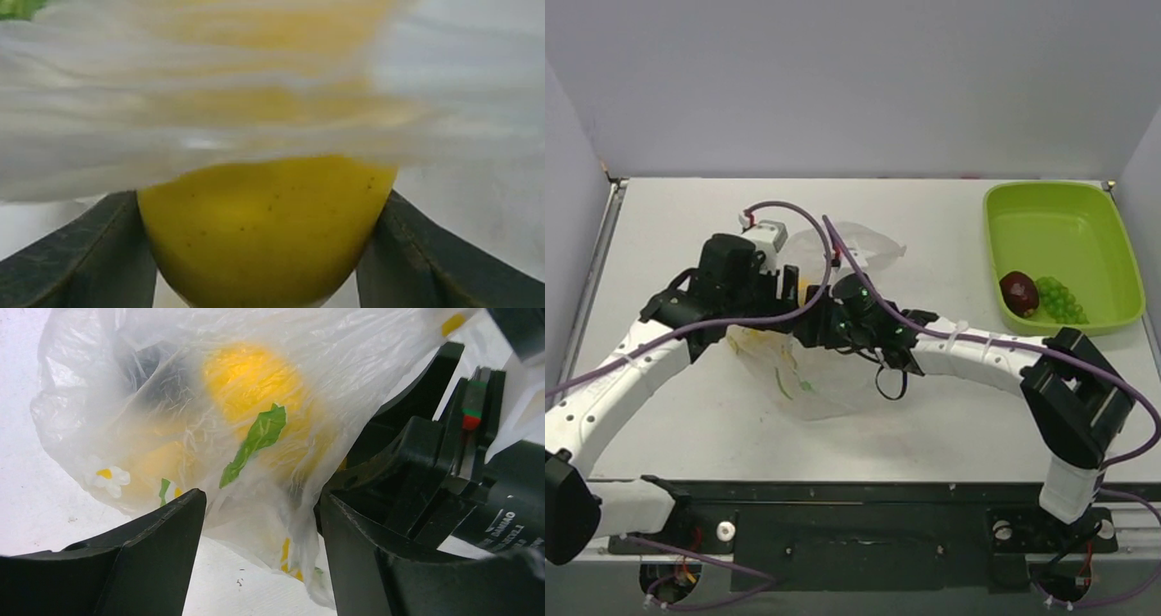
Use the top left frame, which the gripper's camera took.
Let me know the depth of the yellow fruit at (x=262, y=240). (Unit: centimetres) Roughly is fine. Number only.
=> 10
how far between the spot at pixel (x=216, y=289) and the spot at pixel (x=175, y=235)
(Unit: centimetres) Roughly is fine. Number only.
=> 1
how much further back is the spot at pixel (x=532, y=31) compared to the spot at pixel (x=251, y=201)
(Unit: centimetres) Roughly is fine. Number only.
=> 9
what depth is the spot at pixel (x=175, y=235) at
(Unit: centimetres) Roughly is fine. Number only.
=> 11
